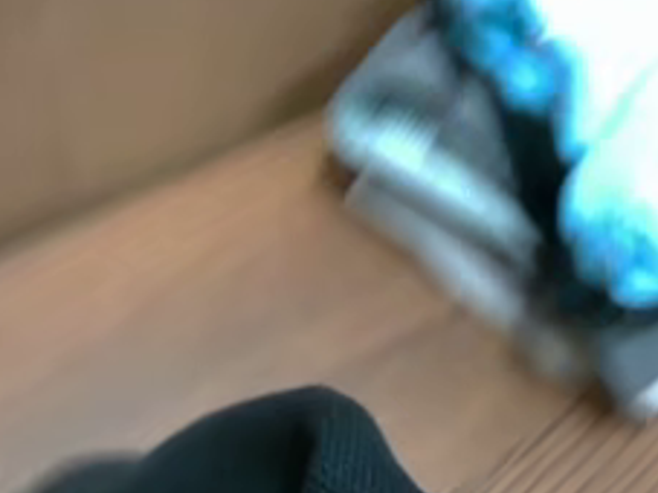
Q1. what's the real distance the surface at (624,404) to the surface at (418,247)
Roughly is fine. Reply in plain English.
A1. 158 mm

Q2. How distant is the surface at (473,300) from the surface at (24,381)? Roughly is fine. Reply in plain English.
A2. approx 255 mm

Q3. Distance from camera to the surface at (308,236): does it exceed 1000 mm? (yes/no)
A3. no

